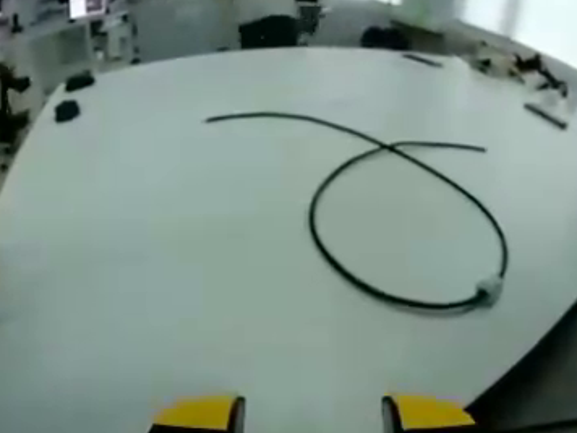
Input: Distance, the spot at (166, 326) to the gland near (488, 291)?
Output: 29.8 centimetres
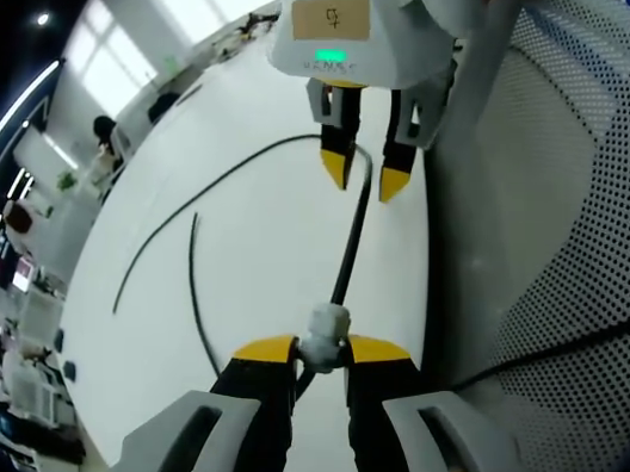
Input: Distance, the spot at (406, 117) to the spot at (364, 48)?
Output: 9.0 centimetres
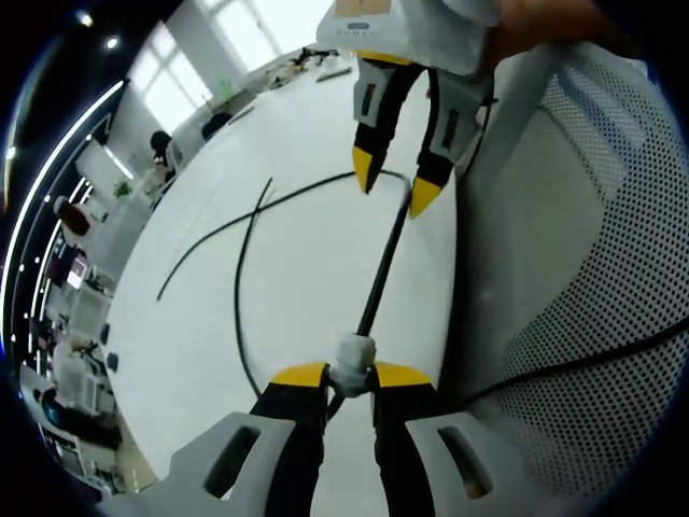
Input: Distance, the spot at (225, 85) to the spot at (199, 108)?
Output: 69.6 centimetres
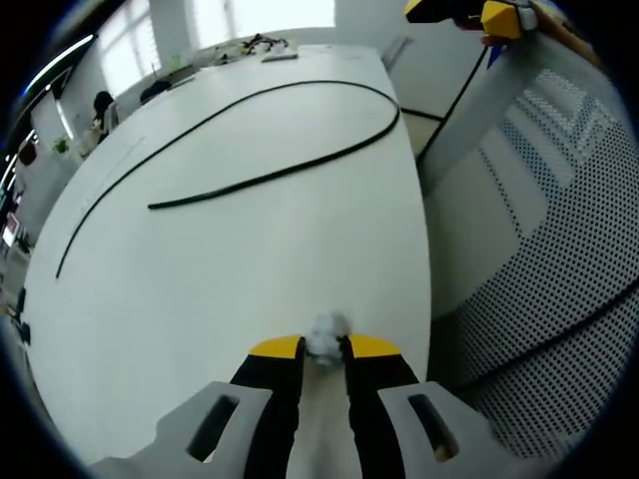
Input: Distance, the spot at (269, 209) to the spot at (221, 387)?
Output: 15.3 centimetres
